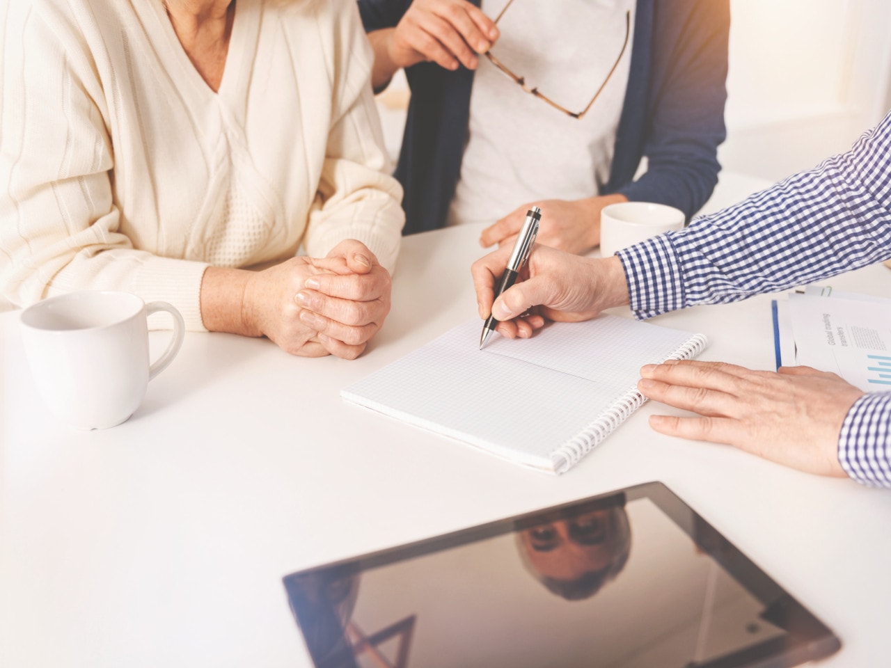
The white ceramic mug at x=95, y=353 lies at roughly 0.81 meters from the camera.
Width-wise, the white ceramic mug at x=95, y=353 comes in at 0.11 meters.
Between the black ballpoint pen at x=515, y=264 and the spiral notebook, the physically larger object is the spiral notebook.
